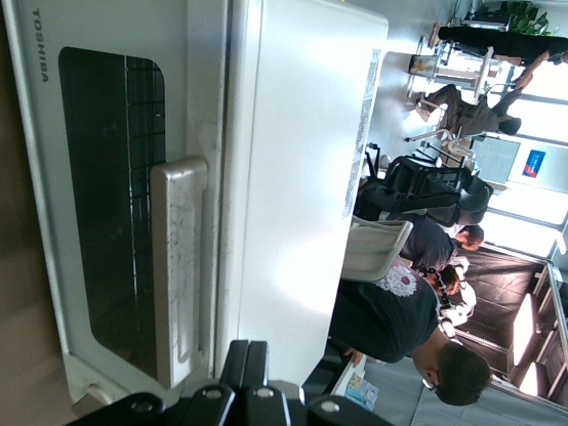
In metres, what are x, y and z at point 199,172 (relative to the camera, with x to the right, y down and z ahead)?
(-0.041, -0.019, 0.189)

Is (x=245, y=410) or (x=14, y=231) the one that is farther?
(x=14, y=231)

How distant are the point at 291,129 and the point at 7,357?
318mm

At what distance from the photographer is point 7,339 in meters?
0.329

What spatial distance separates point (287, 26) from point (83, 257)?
0.233m

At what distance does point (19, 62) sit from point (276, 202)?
0.191 meters

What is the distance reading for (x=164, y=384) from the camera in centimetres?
22.0

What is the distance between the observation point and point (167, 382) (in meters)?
0.219

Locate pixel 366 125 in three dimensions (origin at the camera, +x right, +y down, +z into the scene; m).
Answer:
(0.069, -0.073, 0.332)

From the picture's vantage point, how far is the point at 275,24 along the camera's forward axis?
0.587 feet

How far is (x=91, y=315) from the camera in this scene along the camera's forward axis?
0.329 meters

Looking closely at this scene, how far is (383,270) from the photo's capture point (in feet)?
4.373

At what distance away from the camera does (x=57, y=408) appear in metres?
0.398

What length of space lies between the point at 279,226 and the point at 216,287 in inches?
2.19

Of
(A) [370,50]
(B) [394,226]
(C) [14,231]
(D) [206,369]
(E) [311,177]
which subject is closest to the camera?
(D) [206,369]

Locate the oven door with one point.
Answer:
(110,201)

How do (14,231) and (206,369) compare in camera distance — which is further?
(14,231)

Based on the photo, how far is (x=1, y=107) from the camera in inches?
10.90
